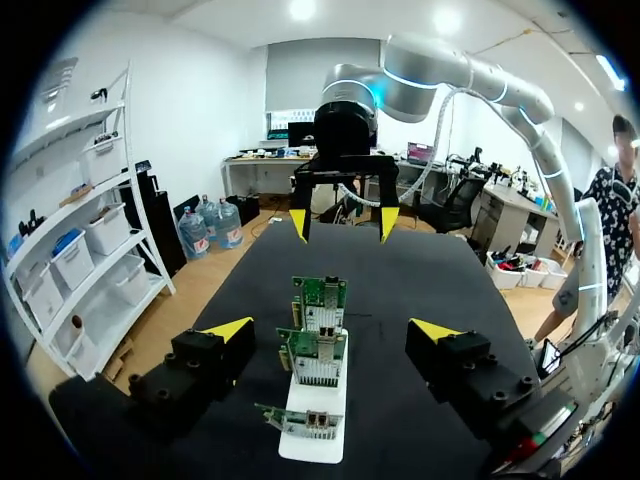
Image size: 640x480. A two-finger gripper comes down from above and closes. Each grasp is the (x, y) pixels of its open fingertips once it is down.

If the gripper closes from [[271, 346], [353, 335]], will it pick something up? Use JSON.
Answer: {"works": true}

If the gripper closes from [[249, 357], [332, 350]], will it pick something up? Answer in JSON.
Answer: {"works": false, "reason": "finger_hits_object"}

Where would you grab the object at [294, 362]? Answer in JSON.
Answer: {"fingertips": [[271, 343], [355, 343]]}

